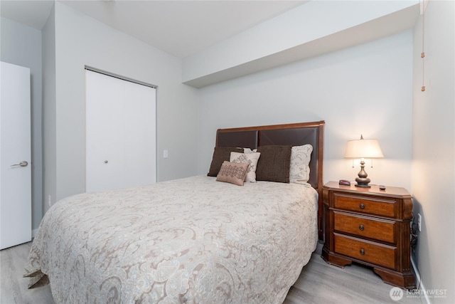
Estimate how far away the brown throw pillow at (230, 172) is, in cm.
226.2
